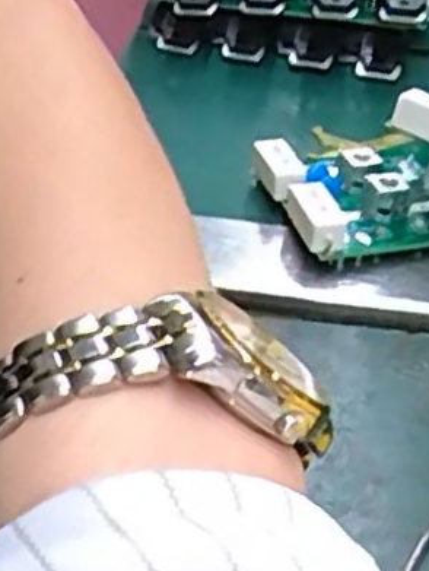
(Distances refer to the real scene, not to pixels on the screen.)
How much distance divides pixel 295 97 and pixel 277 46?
2.9 centimetres

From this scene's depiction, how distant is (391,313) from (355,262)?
18 millimetres

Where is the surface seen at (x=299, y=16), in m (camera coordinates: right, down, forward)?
(0.032, -0.100, 0.354)

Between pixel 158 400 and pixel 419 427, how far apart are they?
0.099 meters

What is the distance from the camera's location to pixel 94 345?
6.05 inches

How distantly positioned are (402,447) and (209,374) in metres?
0.088

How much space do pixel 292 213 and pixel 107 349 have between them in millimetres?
127

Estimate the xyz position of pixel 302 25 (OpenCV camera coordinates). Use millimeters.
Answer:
(33, -98, 356)

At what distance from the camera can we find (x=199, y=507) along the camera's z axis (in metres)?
0.133

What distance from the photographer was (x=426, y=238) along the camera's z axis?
0.270m

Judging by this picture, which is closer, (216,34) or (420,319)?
(420,319)

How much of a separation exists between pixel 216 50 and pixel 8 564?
268mm

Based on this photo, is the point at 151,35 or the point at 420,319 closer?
the point at 420,319

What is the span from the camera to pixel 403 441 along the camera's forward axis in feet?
0.745

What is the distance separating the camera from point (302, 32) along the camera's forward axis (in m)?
0.355

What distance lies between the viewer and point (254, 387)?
0.508 feet

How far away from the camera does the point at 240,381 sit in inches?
6.06

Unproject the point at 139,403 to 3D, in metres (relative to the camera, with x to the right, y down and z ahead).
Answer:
(-0.012, 0.018, 0.149)

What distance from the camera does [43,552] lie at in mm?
125

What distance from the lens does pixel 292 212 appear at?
0.271 m
